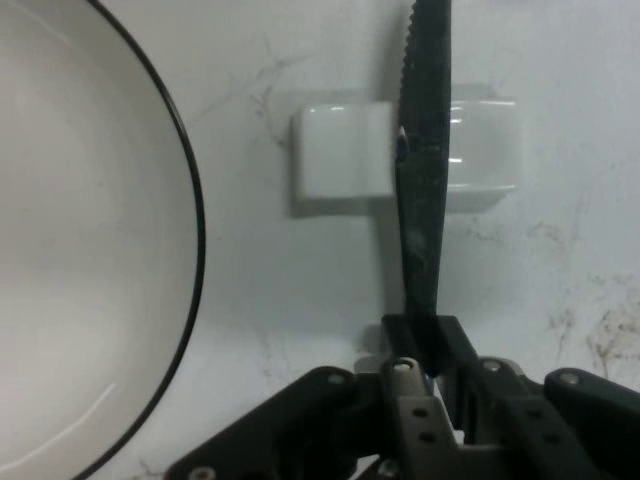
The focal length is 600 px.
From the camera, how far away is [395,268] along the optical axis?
207mm

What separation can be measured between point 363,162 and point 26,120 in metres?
0.110

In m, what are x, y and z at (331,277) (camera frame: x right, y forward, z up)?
(0.004, 0.206, -0.013)

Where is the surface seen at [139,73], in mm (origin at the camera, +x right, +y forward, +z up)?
(-59, 198, 54)

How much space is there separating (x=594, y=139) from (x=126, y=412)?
0.596 feet

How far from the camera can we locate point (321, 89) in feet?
0.671

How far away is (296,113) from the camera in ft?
0.667

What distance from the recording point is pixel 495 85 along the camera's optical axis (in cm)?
20.7

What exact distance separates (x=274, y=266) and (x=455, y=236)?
2.48 inches

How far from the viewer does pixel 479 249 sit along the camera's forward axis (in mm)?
208

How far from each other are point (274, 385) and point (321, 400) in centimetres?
8.5

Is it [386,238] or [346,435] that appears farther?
[386,238]

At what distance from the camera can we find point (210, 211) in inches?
8.02

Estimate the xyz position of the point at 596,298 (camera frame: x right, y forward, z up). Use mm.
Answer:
(95, 211, -20)

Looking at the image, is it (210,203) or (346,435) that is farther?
(210,203)

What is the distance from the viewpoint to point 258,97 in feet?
0.668

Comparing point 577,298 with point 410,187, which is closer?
point 410,187

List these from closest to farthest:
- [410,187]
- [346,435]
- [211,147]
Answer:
[346,435], [410,187], [211,147]

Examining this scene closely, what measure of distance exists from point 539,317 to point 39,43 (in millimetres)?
190

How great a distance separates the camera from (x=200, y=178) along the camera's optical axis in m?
0.203

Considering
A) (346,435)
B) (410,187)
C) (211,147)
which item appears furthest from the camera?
(211,147)

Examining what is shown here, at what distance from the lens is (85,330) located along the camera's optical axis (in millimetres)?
202

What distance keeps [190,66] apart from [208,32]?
0.042 feet
